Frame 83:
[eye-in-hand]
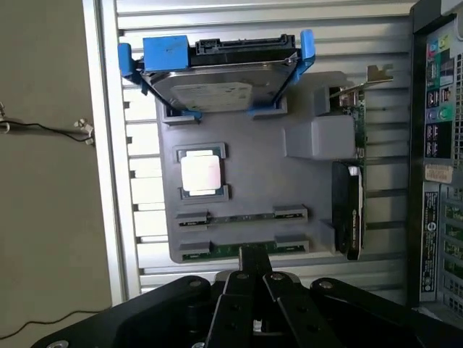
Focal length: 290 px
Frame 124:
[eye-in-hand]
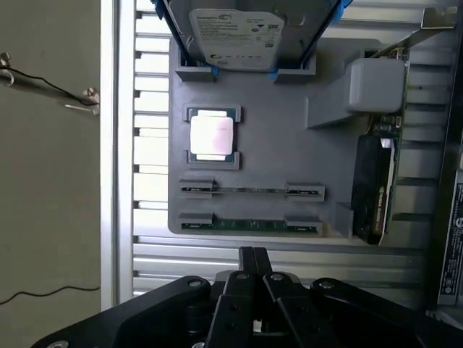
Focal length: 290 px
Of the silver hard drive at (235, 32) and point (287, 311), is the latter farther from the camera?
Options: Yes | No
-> No
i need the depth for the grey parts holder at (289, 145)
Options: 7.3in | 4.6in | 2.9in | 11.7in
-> 11.7in
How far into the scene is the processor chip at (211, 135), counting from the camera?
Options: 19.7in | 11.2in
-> 11.2in
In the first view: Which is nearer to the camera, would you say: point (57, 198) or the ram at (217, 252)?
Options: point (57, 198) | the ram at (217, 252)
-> the ram at (217, 252)
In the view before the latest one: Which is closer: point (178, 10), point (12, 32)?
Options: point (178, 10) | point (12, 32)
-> point (178, 10)
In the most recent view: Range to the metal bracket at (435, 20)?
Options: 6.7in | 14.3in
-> 6.7in
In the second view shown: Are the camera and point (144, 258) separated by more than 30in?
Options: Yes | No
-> No
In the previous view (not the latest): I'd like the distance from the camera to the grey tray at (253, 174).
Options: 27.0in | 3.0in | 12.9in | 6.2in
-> 12.9in
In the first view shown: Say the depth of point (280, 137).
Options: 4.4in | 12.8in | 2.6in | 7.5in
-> 12.8in
